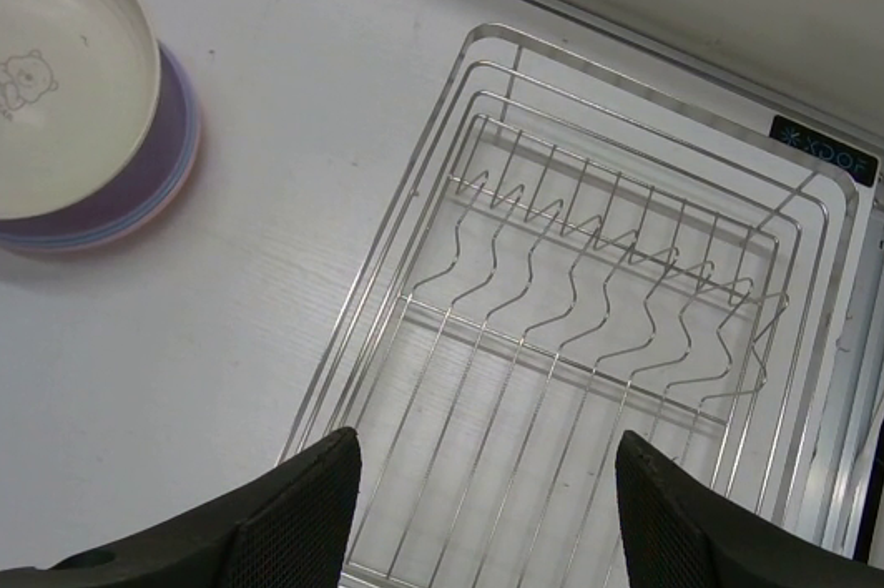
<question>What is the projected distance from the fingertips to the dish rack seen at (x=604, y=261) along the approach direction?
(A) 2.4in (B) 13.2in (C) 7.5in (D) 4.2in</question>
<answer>B</answer>
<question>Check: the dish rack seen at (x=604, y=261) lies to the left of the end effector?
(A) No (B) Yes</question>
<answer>A</answer>
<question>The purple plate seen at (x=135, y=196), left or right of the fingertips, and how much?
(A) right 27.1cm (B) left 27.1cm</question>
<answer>B</answer>
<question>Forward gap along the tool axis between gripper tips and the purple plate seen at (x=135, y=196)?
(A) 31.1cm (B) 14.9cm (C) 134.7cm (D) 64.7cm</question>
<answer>A</answer>
